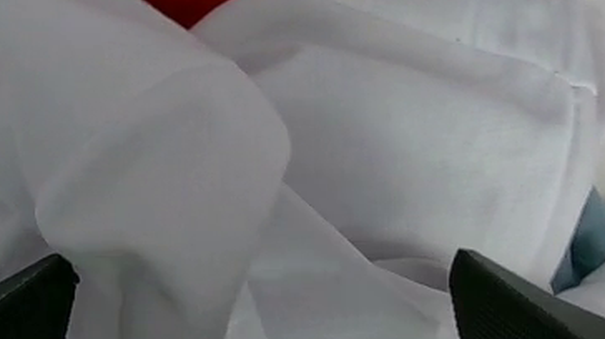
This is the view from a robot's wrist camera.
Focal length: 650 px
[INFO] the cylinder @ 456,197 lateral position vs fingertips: no cylinder in this image
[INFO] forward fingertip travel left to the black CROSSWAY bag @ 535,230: black CROSSWAY bag not visible
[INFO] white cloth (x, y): 393,112
